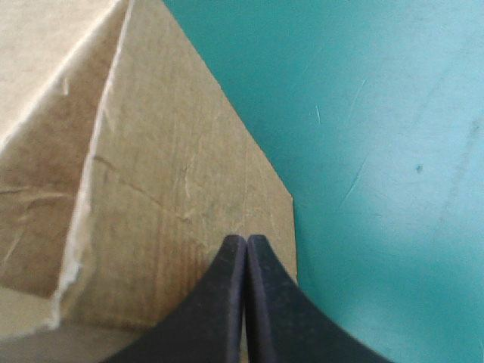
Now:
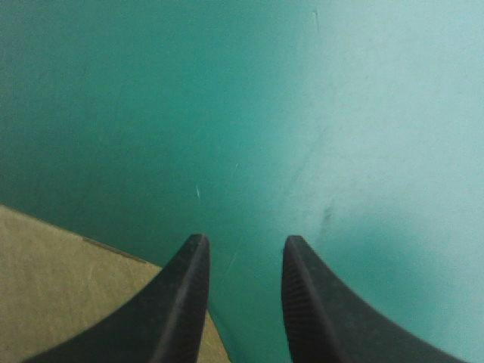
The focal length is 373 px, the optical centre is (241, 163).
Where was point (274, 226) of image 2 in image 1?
[408, 142]
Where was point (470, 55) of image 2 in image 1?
out of view
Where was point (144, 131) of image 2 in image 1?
[257, 55]
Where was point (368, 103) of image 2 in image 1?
out of view
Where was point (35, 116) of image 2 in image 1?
hidden
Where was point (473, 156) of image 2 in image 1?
out of view
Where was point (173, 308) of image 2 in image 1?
on the gripper
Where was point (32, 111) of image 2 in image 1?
hidden
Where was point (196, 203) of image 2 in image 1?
[314, 123]
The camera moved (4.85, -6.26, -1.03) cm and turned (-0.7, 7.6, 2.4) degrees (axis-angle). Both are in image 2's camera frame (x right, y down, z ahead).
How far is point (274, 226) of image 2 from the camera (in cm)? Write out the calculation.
In image 1: (408, 142)
Lens distortion: small
Corrected for the turn = (408, 142) rotated by (0.7, -7.6, -2.4) degrees = (351, 133)
Disparity in y = 133 - 226 = -93 px
Pixels from centre = 133 - 163 = -30 px
Depth = (focal length * move down - pixels from centre * move ahead) / disparity = (373 * (-6.26) - (-30) * (-1.03)) / (-93) = (-2334.98 - 30.9) / (-93) = -2365.88 / (-93) = 25.4 cm
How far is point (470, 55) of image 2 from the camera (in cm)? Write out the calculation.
In image 1: out of view, so can't triangulate
Estimated depth: about 23.3 cm
